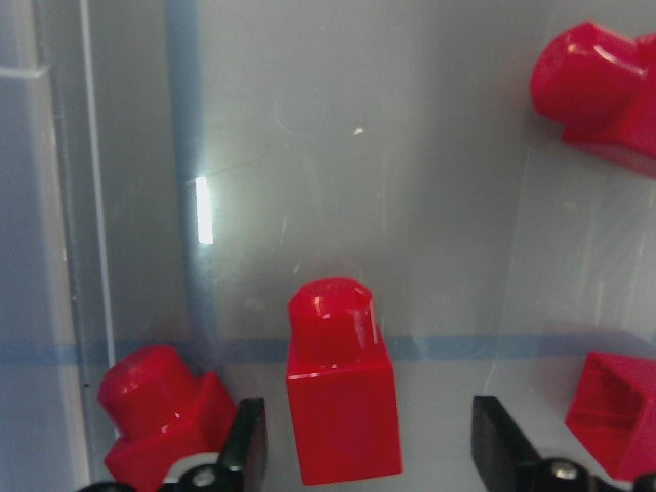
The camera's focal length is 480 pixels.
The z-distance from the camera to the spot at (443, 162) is 6.3 inches.
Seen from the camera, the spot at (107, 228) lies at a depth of 6.3 inches.
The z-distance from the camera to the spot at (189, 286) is 6.5 inches.
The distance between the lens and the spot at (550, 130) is 6.2 inches.
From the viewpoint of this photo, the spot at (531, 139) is 6.2 inches away.
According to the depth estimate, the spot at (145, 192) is 6.2 inches from the camera.
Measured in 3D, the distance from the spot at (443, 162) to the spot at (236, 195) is 2.8 inches.
